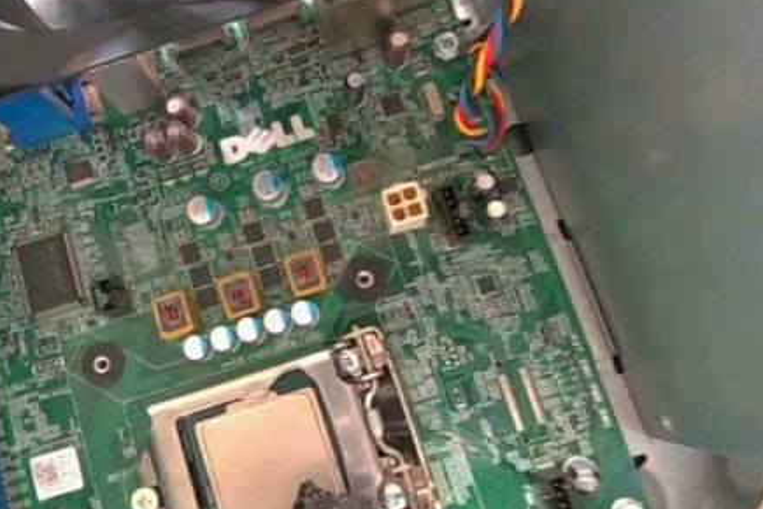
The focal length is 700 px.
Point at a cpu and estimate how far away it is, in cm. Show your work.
Location: (265, 453)
Endpoints: (210, 480), (331, 444)
Size in pixels = √((331 - 210)² + (480 - 444)²) = 126 px
True size ≈ 3.2 cm
Depth = focal length × true size / size in pixels = 700 × 3.2 / 126 = 17.8 cm
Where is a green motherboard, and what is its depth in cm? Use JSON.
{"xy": [309, 288], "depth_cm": 18.5}
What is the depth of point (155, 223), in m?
0.198
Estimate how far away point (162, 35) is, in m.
0.150
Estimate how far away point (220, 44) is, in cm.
20.5
